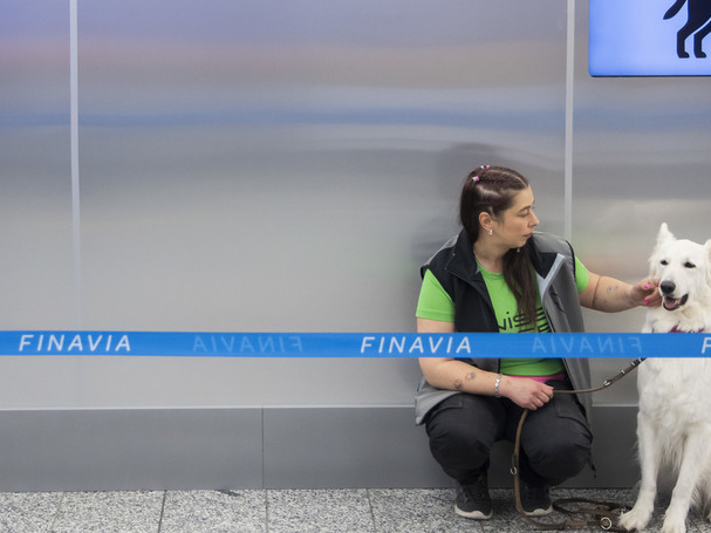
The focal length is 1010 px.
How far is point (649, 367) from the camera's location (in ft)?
10.6

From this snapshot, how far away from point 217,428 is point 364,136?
3.87 ft

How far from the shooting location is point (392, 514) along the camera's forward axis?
347 centimetres

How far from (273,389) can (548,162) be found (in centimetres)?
129

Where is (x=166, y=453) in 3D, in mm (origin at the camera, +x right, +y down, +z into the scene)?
(-683, 678, 3668)

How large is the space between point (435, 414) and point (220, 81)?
1.36m

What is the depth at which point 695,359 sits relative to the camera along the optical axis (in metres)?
3.15

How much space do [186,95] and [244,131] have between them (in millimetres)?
236

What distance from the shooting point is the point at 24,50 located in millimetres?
3470

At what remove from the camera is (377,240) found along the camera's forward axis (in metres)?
3.64

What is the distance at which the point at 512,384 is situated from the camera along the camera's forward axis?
3.23 metres

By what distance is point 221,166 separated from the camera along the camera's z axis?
3.56 meters

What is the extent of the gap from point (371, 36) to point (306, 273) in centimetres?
87

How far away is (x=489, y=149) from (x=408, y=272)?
1.73 ft

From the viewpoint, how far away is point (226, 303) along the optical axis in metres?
3.64

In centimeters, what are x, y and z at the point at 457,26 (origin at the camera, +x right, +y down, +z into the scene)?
(36, -84, 352)

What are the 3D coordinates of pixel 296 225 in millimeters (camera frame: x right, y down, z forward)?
(-210, -147, 3613)

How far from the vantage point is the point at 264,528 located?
3.34m
